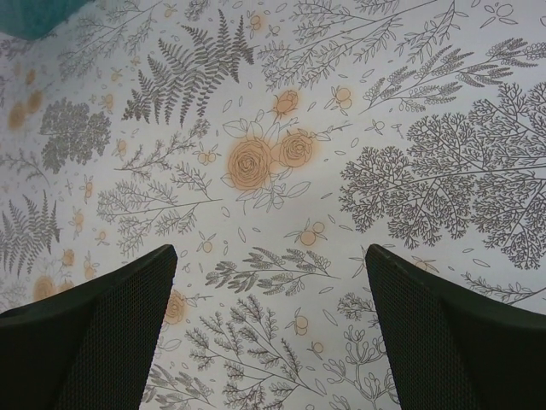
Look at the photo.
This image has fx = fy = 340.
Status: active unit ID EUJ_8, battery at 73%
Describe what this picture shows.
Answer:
Two dark gripper fingers reach over a pale surface printed with grey leaves and orange flowers, with part of a teal object in the top left corner.
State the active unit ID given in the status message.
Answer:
EUJ_8
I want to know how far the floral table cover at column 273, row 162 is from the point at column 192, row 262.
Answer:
11.0 cm
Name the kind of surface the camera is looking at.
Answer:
A pale surface with a botanical print
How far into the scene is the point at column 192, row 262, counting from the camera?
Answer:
28.6 cm
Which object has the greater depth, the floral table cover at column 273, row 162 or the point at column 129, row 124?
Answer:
the point at column 129, row 124
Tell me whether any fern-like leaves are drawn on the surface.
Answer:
Yes, there are fern-like leaves drawn on it.
